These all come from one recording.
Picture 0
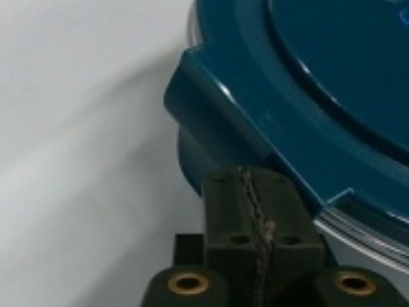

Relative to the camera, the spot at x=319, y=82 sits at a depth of 11.7cm.
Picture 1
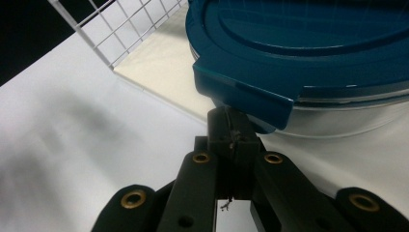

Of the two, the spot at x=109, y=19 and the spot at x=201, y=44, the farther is the spot at x=109, y=19.
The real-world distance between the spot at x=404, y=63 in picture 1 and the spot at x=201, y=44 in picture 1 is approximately 8.2cm.
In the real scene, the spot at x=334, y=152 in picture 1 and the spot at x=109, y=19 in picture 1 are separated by 39.7cm, point to point.
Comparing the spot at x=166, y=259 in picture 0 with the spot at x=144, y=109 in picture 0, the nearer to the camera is the spot at x=166, y=259 in picture 0.
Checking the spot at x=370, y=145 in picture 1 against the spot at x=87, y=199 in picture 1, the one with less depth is the spot at x=370, y=145 in picture 1.
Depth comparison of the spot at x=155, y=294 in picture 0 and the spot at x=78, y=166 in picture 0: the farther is the spot at x=78, y=166 in picture 0.
